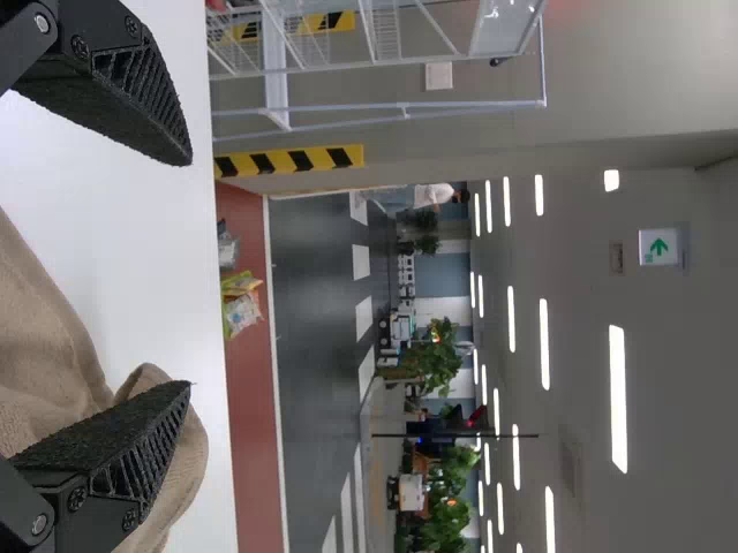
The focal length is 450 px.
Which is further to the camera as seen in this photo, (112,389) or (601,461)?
(601,461)

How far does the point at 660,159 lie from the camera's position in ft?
7.81

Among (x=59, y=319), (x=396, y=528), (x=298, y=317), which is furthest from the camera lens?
(x=396, y=528)

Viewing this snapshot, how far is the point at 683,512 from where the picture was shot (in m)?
3.00

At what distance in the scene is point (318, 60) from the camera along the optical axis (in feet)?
7.05

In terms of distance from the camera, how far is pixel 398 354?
9713 mm

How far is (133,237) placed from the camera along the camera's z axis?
405 mm

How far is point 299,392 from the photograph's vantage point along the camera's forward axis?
3.70 metres

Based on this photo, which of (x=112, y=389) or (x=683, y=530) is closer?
(x=112, y=389)

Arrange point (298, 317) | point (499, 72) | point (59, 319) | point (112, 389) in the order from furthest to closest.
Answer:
1. point (298, 317)
2. point (499, 72)
3. point (112, 389)
4. point (59, 319)

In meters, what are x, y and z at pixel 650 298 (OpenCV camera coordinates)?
(2.081, 0.199, 3.306)

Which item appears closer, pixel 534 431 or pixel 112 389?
pixel 112 389

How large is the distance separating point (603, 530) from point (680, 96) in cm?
421.9

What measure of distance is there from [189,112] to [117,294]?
24.0cm

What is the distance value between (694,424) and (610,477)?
1679 millimetres

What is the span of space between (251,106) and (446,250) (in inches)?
372.38

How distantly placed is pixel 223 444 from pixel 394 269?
10.94m

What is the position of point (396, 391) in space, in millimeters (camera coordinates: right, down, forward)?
(605, 2591, 9840)

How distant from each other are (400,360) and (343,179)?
748.6cm

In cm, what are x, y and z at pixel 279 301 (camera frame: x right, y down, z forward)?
(-64.6, 21.4, 331.1)

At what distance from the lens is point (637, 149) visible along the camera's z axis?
2.14 m

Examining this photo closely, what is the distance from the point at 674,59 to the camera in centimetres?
190.7

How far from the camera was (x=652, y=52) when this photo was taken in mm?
1918
